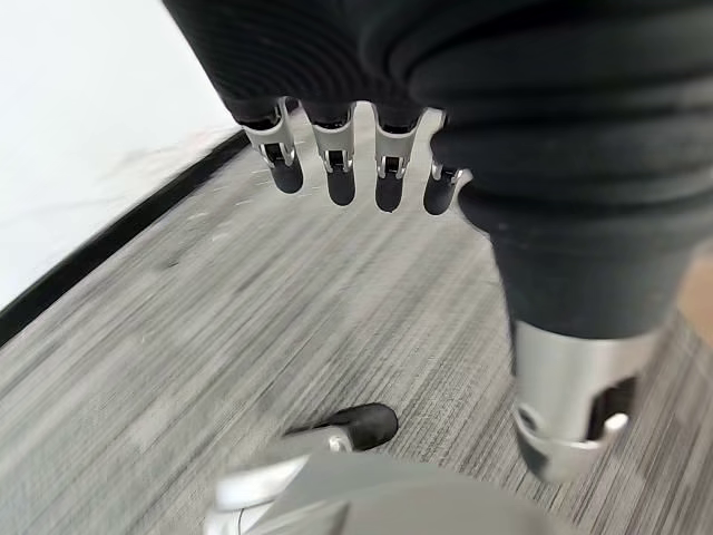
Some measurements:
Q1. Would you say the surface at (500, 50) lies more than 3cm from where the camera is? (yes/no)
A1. yes

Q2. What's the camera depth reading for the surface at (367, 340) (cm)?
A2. The camera is 58.5cm from the surface at (367, 340).

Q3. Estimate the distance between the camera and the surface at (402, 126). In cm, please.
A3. Maybe 13.5cm.

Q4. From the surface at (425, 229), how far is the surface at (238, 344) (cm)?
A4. Roughly 39.2cm.

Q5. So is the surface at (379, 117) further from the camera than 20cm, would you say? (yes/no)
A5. no

